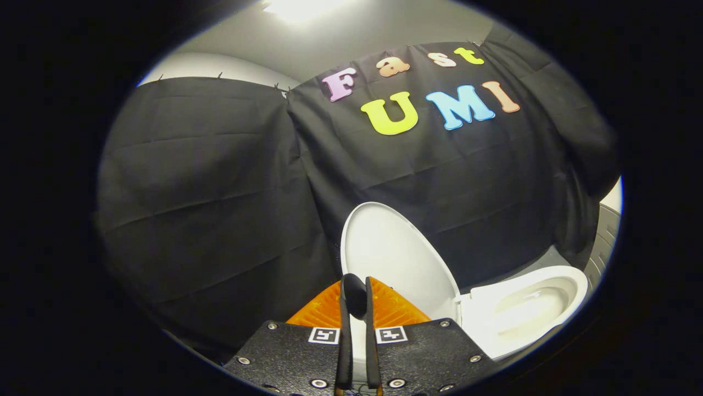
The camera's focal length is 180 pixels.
Depth comparison of the point at 468,157 and the black cloth wall at 219,192: the farther is the point at 468,157.
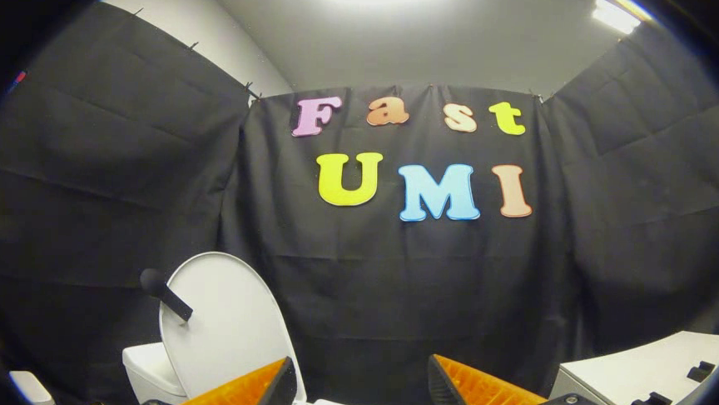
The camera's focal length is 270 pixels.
Depth comparison of the point at 460,242 and the point at 354,122: the farther is the point at 354,122.
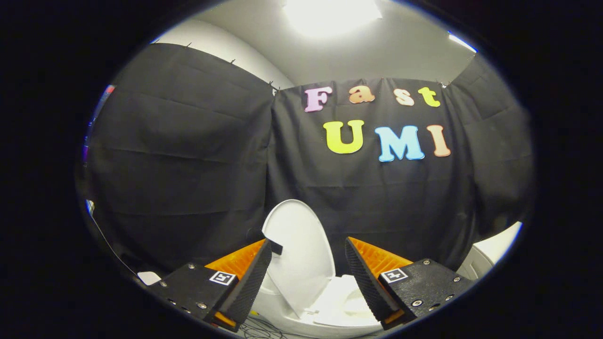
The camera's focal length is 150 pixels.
Depth comparison of the black booth wall at 188,155 and the point at 326,113: the farther is the point at 326,113.
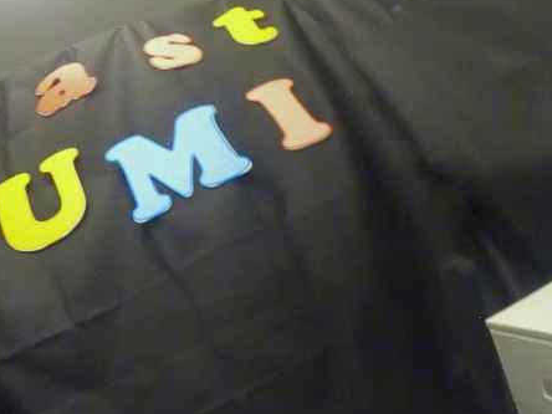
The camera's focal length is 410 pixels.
Depth comparison of the point at 527,161 and the point at 256,69: the farther is the point at 256,69.
